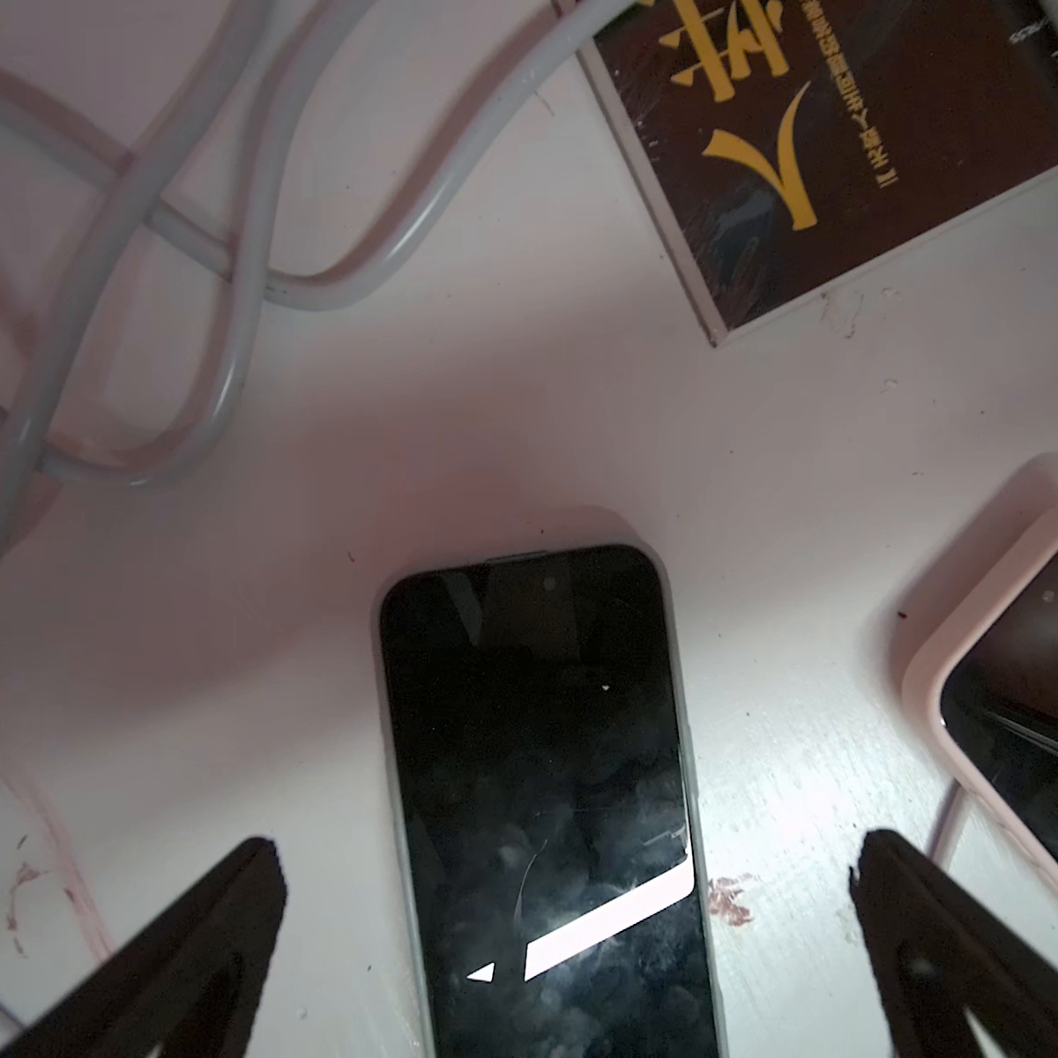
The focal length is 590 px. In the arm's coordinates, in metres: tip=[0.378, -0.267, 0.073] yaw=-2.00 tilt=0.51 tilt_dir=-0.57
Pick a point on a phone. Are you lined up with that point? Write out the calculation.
Phone: at (532, 696)
Where the gripper would land: (554, 752)
Gap right in the picture ≈ -0.006 m
Gap up in the picture ≈ 0.014 m
Picture right, in the arm's axes = (cos(yaw), sin(yaw)) = (cos(-2.00), sin(-2.00)) = (-0.416, -0.909)
Picture up, in the arm's axes = (-sin(yaw), cos(yaw)) = (0.909, -0.416)
Move = gap right · picture right + gap up · picture up = -0.006 · (-0.416, -0.909) + 0.014 · (0.909, -0.416) = (0.015, 0.000) m
New position = tip + move = (0.378, -0.267) + (0.015, 0.000) = (0.393, -0.267) m
Length of the move = √(0.015² + 0.000²) = 0.015 m
Lined up (within 0.02 m)? 0.015 < 0.02, so yes
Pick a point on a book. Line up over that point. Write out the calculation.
Book: at (814, 126)
Where the gripper would land: (554, 752)
Gap right in the picture ≈ 0.065 m
Gap up in the picture ≈ 0.146 m
Picture right, in the arm's axes = (cos(yaw), sin(yaw)) = (cos(-2.00), sin(-2.00)) = (-0.416, -0.909)
Picture up, in the arm's axes = (-sin(yaw), cos(yaw)) = (0.909, -0.416)
Move = gap right · picture right + gap up · picture up = 0.065 · (-0.416, -0.909) + 0.146 · (0.909, -0.416) = (0.106, -0.120) m
New position = tip + move = (0.378, -0.267) + (0.106, -0.120) = (0.484, -0.387) m
Length of the move = √(0.106² + (-0.120)²) = 0.160 m
Lined up to begin with (within 0.02 m)? 0.160 ≥ 0.02, so no
